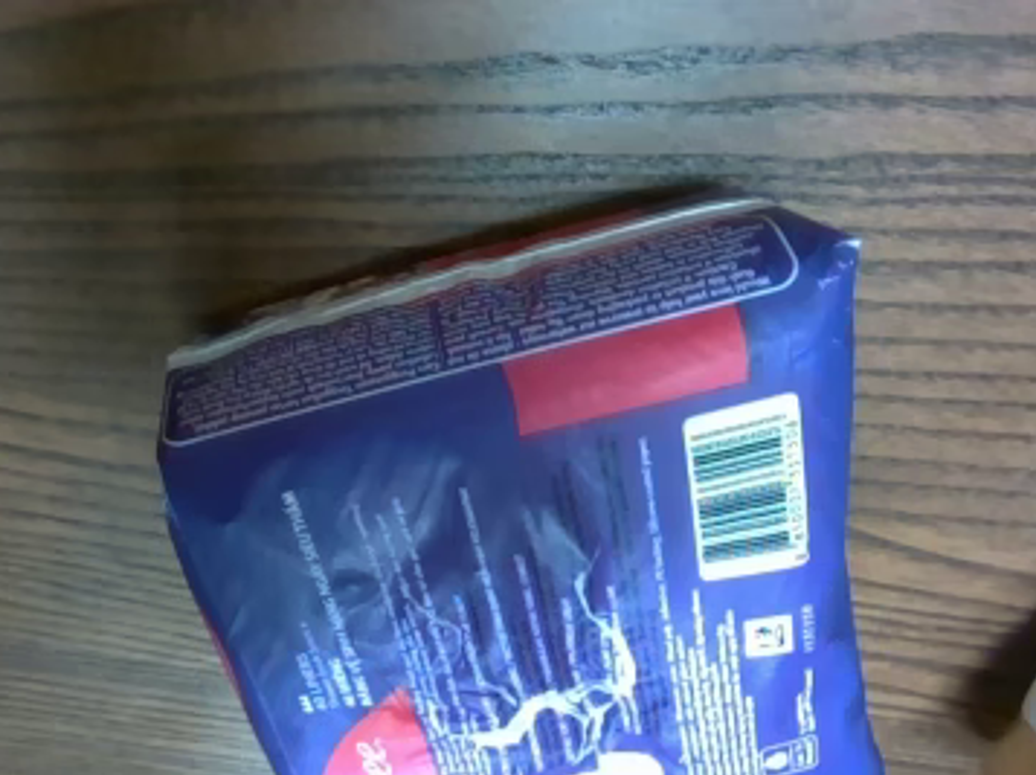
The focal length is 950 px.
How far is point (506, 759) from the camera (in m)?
0.188
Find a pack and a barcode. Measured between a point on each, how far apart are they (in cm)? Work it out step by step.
Pack: pixel (506, 451), depth ≈ 15.4 cm
Barcode: pixel (744, 451), depth ≈ 15.4 cm
Offset across the image ≈ 3.9 cm
Depth offset = 15.4 − 15.4 = 0.0 cm
Distance = √(offset across the image² + depth offset²) = √(3.9² + 0.0²) = 3.9 cm
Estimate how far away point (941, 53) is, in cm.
17.5
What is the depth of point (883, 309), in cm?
19.9
